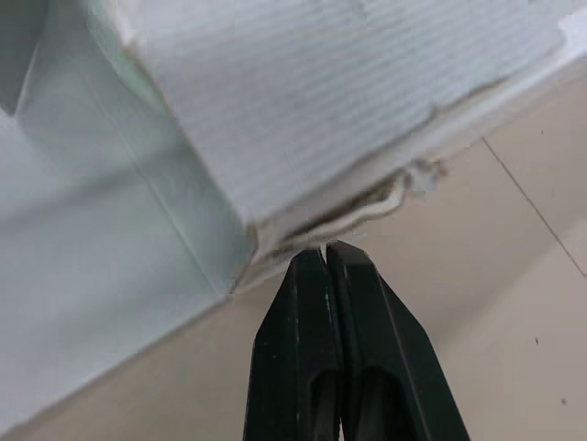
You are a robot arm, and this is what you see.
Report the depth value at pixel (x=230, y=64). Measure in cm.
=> 6.6 centimetres
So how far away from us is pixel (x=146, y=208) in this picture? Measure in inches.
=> 5.3 inches
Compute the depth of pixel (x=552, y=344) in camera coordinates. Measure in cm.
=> 15.6 centimetres
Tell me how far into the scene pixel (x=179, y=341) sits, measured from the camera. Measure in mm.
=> 126 millimetres
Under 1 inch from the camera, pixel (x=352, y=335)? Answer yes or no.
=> no
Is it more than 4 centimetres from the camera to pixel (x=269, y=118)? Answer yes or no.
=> yes
